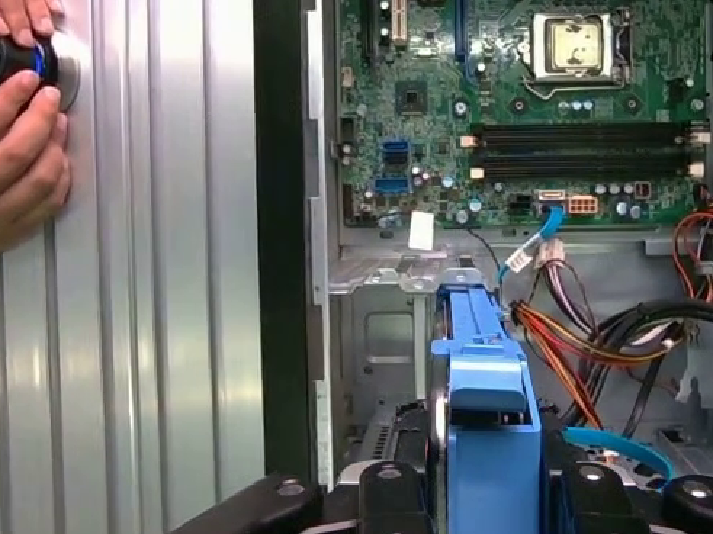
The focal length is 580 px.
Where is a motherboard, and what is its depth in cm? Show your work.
Pixel: (522, 50)
Edges: (340, 42), (705, 42)
Apparent size = 705 - 340 = 365 px
Real size: about 24.6 cm
Distance from the camera = focal length * real size / apparent size = 580 * 24.6 / 365 = 39.1 cm
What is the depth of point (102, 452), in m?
0.417
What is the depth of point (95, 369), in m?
0.416
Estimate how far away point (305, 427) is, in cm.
23.5
